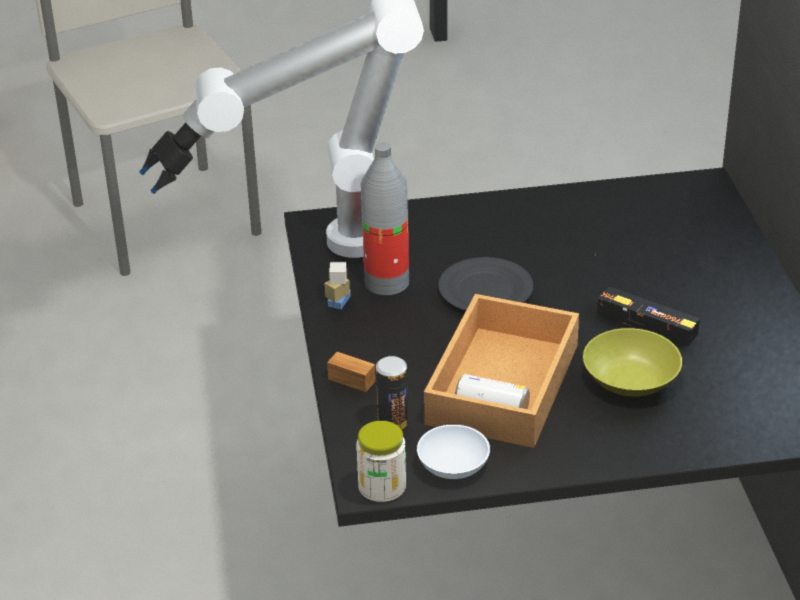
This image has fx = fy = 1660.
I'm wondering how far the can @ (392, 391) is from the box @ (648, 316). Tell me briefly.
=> Around 0.55 m.
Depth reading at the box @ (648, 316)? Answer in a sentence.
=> I'd say 3.11 m.
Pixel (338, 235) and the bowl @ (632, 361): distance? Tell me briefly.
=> approx 0.67 m
